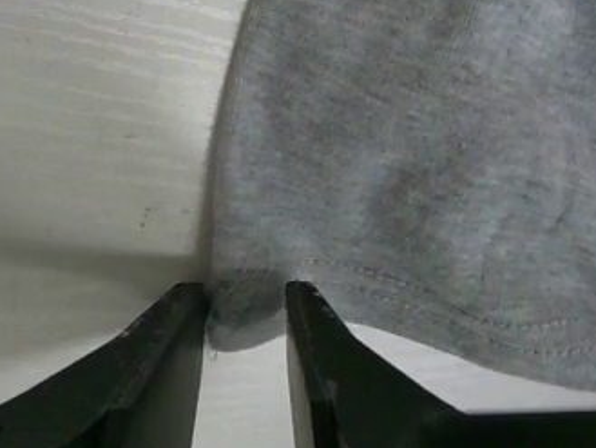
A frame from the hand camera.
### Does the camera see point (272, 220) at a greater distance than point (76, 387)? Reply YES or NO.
YES

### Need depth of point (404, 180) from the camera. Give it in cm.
14.7

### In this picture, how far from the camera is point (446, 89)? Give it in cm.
13.8

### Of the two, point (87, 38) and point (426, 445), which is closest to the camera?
point (426, 445)

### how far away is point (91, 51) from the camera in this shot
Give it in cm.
11.8

